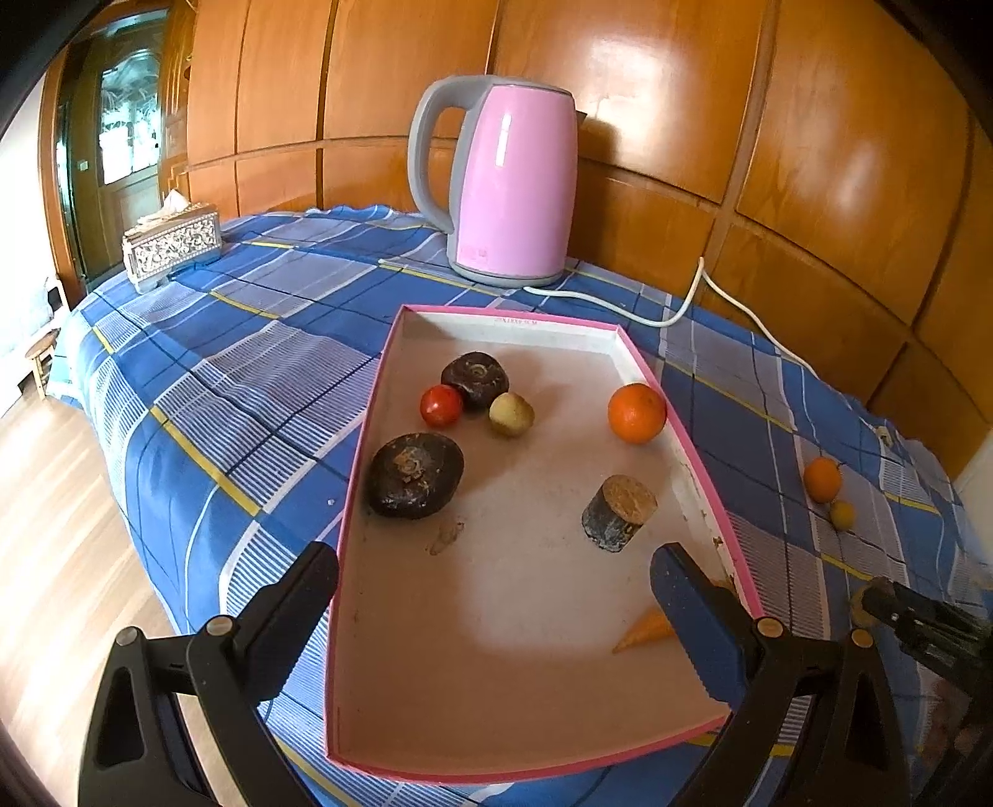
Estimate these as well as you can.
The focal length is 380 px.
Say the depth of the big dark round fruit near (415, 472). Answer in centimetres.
17.5 cm
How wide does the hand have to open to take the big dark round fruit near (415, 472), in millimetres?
45 mm
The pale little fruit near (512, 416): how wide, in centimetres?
2.6 cm
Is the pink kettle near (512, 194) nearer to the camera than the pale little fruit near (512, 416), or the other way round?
the pale little fruit
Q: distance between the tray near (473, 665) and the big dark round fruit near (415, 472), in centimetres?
9.2 cm
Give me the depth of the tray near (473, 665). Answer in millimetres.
138 mm
